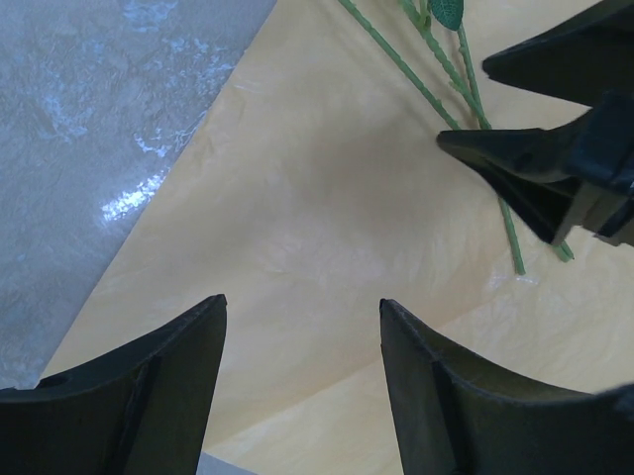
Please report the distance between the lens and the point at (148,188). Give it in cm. 25.0
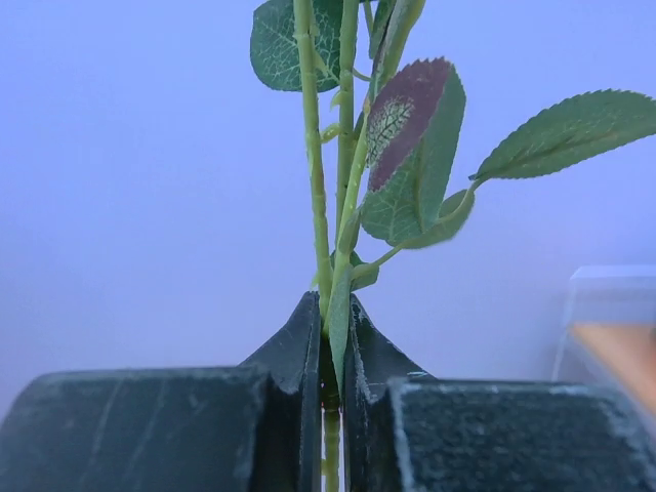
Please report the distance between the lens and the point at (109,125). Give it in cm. 44.4
